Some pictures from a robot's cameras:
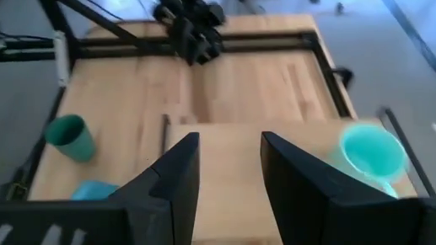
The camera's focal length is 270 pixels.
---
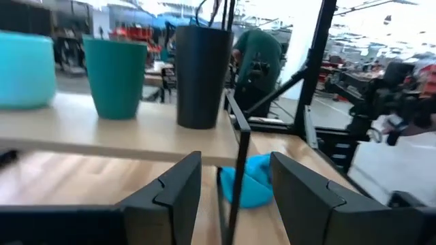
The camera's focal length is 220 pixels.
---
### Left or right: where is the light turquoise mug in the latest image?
Left

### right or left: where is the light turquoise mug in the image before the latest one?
Right

